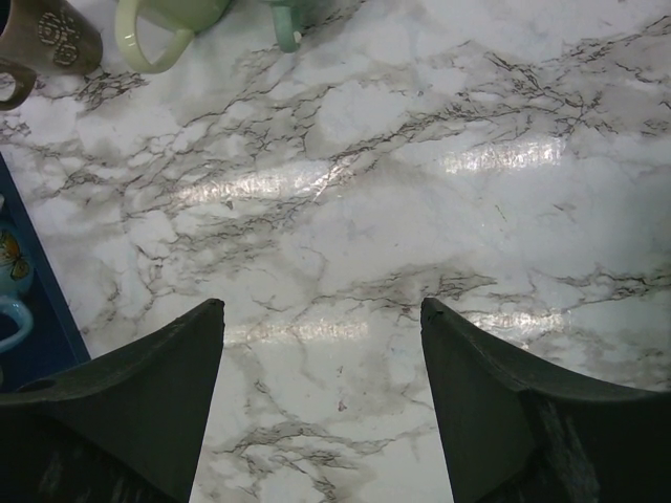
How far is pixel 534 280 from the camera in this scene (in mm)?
286

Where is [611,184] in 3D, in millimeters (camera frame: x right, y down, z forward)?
(180, -45, 269)

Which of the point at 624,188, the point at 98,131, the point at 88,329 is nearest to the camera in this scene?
the point at 624,188

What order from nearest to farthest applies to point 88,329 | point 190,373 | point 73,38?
point 190,373
point 73,38
point 88,329

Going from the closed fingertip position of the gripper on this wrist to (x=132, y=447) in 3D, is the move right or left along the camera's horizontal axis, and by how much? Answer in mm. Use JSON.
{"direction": "left", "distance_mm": 36}

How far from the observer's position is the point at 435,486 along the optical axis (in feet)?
1.05

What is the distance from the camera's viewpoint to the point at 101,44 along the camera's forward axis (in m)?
0.33

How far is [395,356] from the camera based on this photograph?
314mm

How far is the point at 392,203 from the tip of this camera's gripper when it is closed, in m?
0.17

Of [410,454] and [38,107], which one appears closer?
[410,454]

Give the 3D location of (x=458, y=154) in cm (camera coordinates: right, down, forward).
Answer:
(8.4, -6.9, 28.6)

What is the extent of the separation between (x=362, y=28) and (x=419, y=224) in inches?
5.67

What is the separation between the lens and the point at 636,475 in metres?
0.05

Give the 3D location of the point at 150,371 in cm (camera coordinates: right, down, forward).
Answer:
(-4.2, 2.6, 9.0)

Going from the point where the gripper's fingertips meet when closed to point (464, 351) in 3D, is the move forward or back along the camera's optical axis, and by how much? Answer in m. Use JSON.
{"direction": "back", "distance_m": 0.052}

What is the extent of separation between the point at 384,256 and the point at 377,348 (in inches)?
2.82

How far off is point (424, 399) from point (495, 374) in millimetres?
253

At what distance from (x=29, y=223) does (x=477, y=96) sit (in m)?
0.39

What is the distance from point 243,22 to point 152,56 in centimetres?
8.0

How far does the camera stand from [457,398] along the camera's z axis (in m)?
0.10

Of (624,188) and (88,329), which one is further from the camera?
(88,329)

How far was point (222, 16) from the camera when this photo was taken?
0.31 meters

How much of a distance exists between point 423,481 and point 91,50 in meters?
0.42

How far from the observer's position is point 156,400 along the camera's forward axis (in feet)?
0.31

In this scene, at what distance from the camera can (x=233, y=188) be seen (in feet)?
1.06

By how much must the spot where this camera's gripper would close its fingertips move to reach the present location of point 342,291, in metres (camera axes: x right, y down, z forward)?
(0.009, 0.009, 0.167)

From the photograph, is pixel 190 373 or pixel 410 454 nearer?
pixel 190 373
